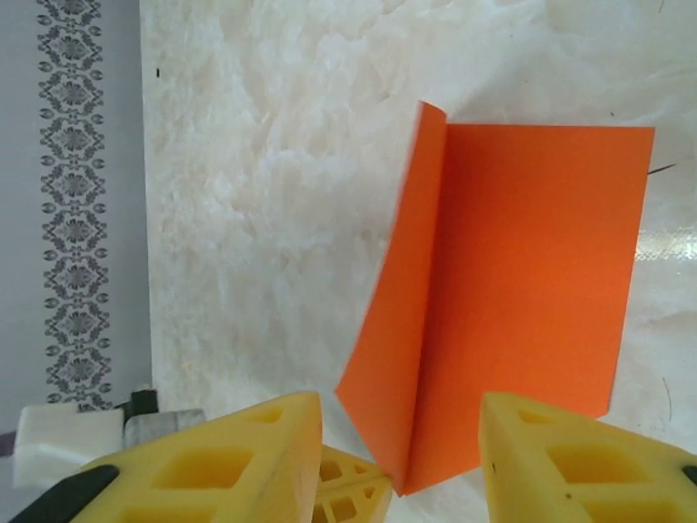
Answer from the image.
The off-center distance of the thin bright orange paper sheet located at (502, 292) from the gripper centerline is 4.3 cm to the right.
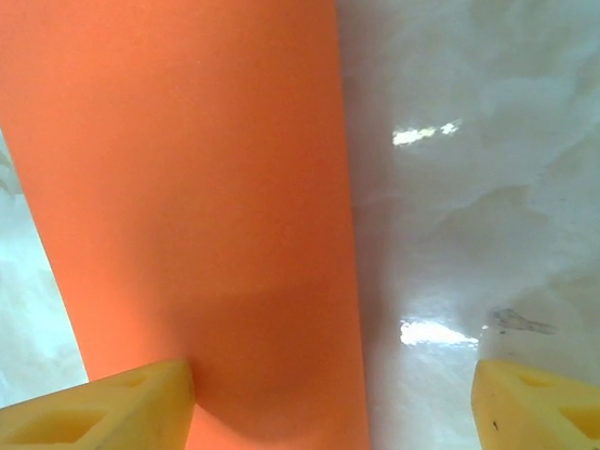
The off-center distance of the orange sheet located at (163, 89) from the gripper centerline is 3.4 cm to the left.
